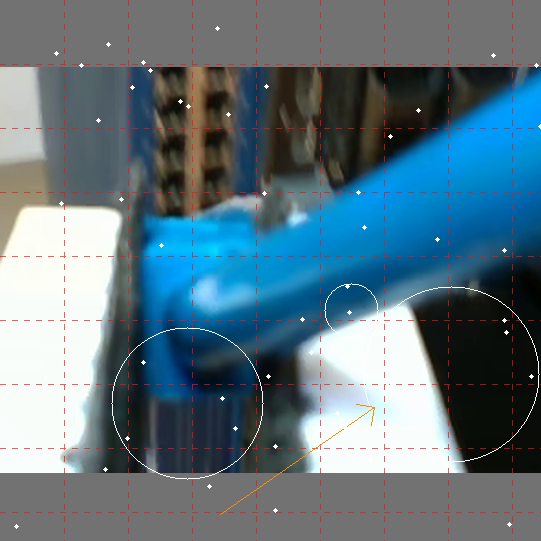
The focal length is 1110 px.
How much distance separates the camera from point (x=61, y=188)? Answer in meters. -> 0.535 m.
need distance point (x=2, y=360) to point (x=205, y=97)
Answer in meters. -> 0.272 m.
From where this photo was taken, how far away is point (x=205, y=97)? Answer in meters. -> 0.347 m.
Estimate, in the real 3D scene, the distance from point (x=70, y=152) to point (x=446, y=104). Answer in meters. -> 0.182 m.
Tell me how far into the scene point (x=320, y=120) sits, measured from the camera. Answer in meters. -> 0.361 m.
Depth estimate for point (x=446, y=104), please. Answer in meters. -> 0.366 m.
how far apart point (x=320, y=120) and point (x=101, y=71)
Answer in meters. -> 0.076 m.
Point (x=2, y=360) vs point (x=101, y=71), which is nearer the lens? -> Point (x=2, y=360).
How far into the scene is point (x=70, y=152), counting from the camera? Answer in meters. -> 0.477 m.
